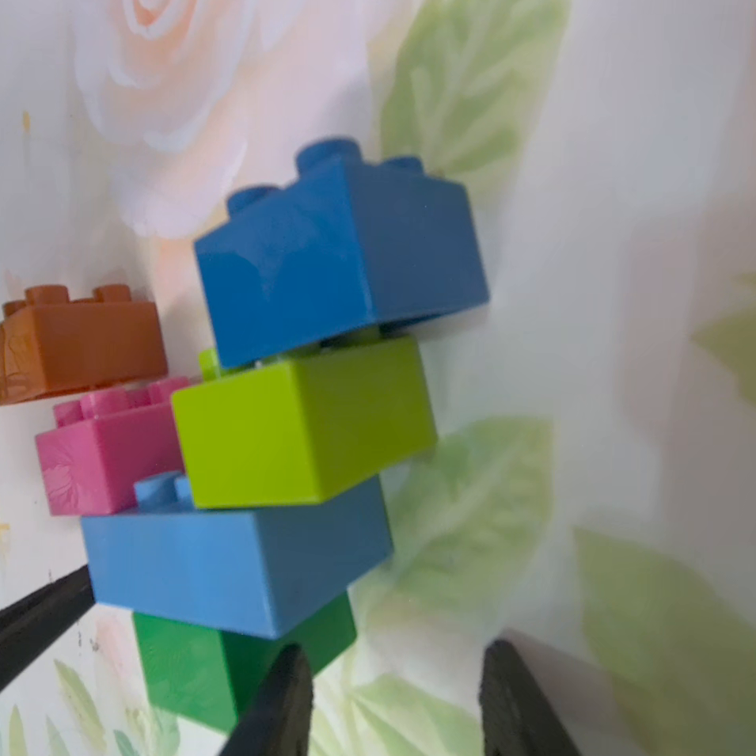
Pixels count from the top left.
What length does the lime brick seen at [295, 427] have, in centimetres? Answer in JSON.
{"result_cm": 4.5}
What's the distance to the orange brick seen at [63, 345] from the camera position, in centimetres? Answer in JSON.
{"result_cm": 12.7}
